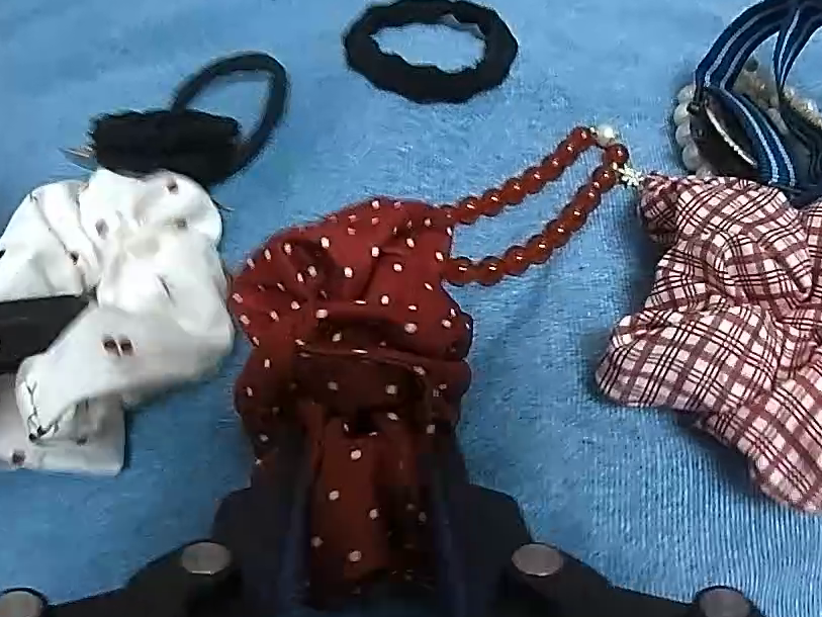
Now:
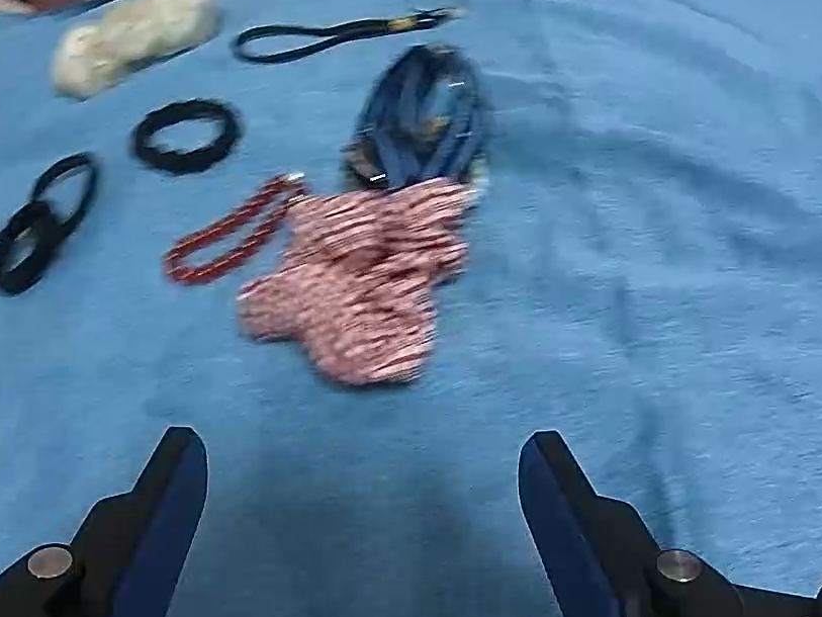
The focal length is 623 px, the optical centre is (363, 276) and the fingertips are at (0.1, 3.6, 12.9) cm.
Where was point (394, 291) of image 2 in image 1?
out of view
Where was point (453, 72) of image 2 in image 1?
out of view
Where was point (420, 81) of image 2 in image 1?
[795, 34]
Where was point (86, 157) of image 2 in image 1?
[261, 59]
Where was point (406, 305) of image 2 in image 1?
out of view
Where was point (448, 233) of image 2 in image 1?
out of view
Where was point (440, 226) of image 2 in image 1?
out of view
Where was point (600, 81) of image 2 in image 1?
out of view
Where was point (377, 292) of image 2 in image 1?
[816, 360]
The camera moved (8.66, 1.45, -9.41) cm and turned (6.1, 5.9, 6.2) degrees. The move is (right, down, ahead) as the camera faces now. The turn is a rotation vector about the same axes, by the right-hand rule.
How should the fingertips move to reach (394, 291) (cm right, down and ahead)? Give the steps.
Match in image 1: out of view, so can't triangulate
Estimated depth ≈ 21.0 cm
Right of the camera = (x - centre x) * depth / focal length = (394 - 363) * 21.0 / 623 = 1.0 cm
Down from the camera = (y - centre y) * depth / focal length = (291 - 276) * 21.0 / 623 = 0.5 cm
Offset = (right, down, depth) - fingertips = (1.0, 0.5, 21.0) - (0.1, 3.6, 12.9) = (0.9, -3.1, 8.1) cm
Is that point where the fingertips would close? no
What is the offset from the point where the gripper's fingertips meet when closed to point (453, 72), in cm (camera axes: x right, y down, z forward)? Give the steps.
Match in image 1: out of view, so can't triangulate
Estimated depth ≈ 24.5 cm
Right of the camera ≈ 3.7 cm
Down from the camera ≈ -8.4 cm
Offset = (right, down, depth) - fingertips = (3.7, -8.4, 24.5) - (0.1, 3.6, 12.9) = (3.6, -12.0, 11.6) cm
Is that point where the fingertips would close? no
